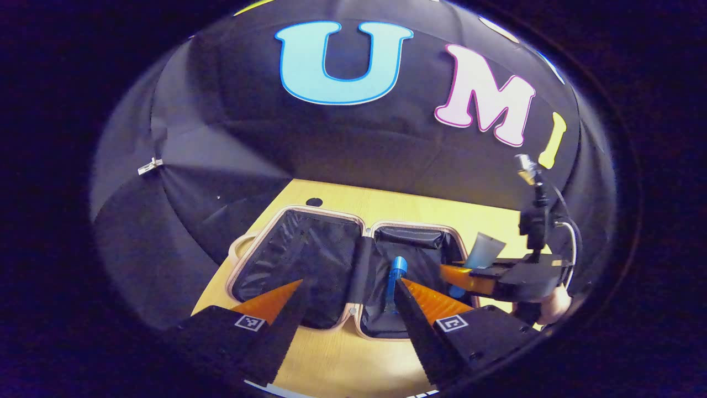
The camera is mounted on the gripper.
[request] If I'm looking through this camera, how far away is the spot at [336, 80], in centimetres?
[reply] 32.0 cm
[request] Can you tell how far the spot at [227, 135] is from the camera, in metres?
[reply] 0.457 m
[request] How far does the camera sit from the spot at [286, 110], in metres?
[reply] 0.398 m
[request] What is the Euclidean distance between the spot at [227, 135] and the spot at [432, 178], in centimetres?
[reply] 72.6 cm
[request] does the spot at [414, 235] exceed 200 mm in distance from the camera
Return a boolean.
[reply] true
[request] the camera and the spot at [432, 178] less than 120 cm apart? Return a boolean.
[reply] true
